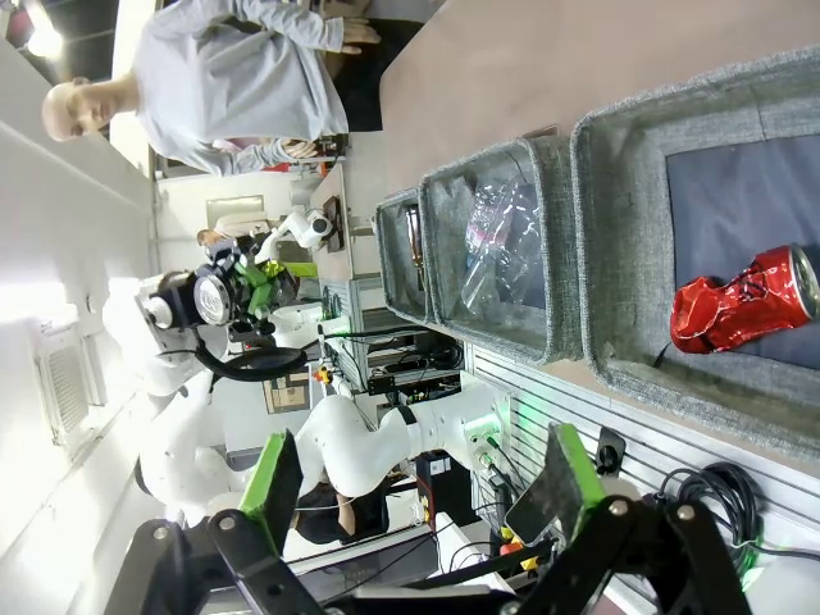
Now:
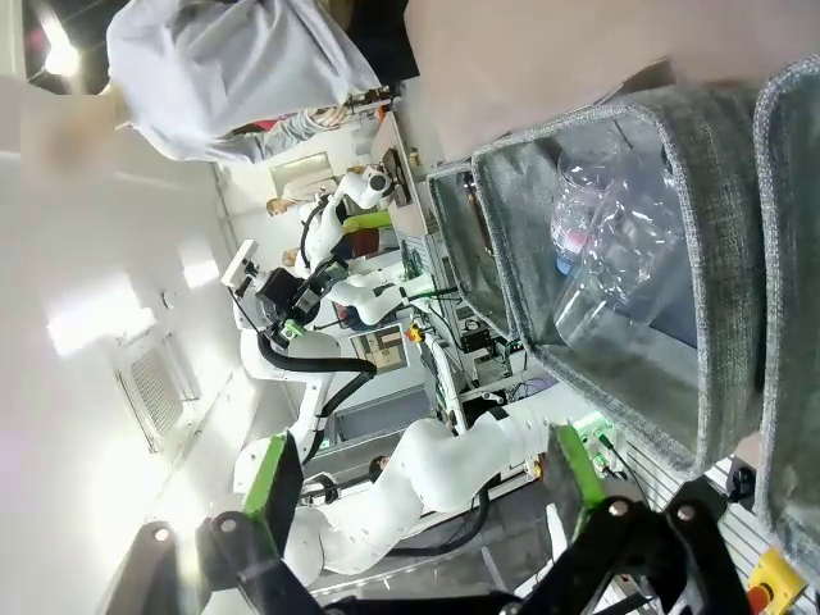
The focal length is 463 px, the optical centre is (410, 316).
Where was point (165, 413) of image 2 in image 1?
[73, 410]
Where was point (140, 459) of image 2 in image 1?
[43, 448]
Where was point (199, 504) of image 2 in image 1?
[91, 506]
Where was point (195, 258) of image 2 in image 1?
[120, 271]
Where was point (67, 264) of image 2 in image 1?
[12, 240]
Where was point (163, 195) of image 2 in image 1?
[106, 201]
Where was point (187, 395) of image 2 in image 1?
[94, 400]
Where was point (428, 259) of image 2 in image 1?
[348, 303]
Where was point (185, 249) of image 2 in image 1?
[111, 261]
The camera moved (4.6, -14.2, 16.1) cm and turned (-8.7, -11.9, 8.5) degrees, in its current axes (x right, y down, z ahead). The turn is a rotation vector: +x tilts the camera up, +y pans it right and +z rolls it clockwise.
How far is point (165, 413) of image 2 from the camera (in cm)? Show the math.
Same point in image 1: (73, 410)
Lens distortion: too large to triangulate
Estimated depth: about 258.0 cm
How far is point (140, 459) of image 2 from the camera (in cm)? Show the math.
Same point in image 1: (43, 448)
Lens distortion: too large to triangulate
Estimated depth: about 214.9 cm
